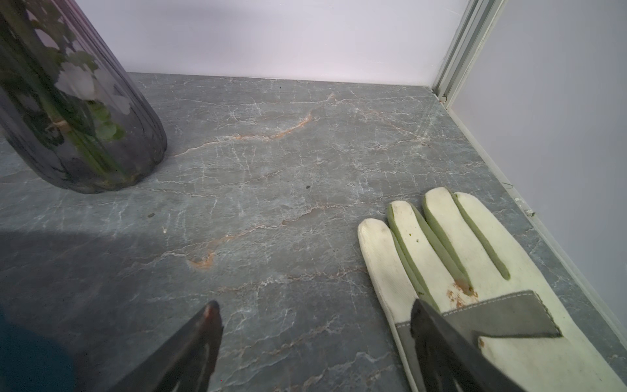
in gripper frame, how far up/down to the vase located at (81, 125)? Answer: Up: 0.054 meters.
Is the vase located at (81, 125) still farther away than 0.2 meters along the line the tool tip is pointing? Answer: No.
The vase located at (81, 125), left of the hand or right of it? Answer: Left.
